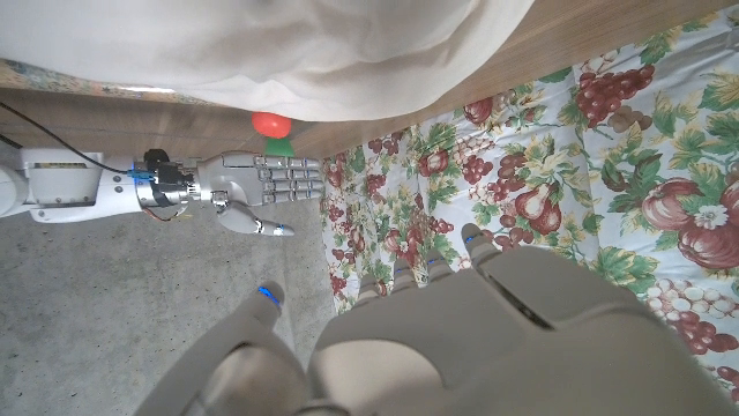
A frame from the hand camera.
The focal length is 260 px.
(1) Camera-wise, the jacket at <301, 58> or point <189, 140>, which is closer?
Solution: The jacket at <301, 58>, by the look of it.
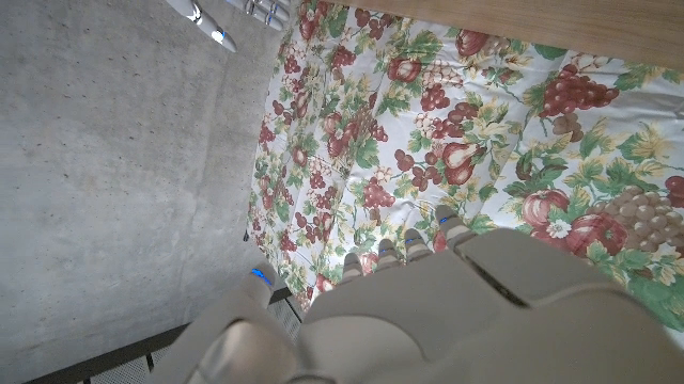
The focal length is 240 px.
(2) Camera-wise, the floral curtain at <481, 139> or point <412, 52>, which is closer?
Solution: The floral curtain at <481, 139>, by the look of it.
